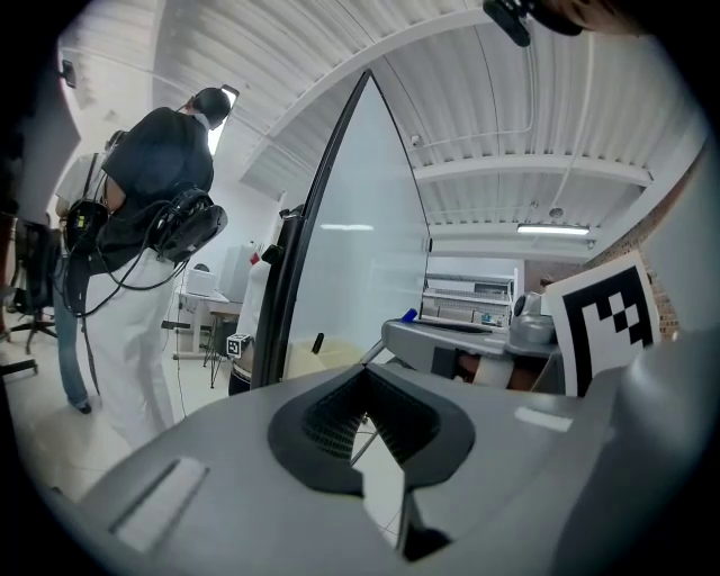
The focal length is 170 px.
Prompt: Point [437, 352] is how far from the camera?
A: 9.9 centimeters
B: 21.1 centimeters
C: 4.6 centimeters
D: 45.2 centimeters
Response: A

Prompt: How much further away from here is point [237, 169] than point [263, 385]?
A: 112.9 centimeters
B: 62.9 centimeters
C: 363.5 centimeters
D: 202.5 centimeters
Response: D

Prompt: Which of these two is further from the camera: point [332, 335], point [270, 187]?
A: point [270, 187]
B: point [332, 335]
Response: A

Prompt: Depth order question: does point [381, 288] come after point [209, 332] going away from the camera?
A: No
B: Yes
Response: A

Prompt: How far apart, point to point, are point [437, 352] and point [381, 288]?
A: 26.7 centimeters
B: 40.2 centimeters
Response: B

